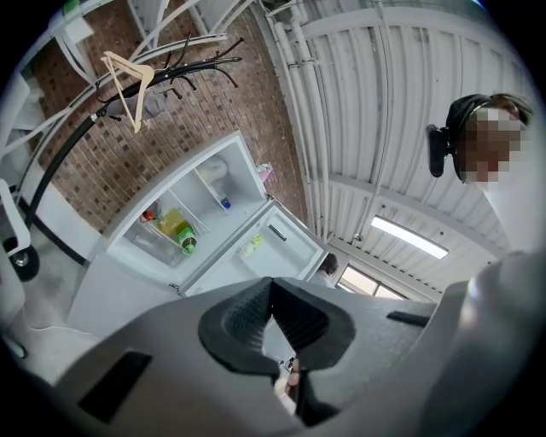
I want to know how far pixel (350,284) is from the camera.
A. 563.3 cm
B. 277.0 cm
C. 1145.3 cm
B.
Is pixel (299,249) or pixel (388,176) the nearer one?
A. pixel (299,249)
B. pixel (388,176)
A.
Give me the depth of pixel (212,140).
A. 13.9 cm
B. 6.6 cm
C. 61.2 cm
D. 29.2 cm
C.
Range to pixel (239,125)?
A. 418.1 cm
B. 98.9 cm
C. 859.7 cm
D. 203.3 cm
B.
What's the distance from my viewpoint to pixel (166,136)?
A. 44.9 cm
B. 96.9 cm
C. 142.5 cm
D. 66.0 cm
D.
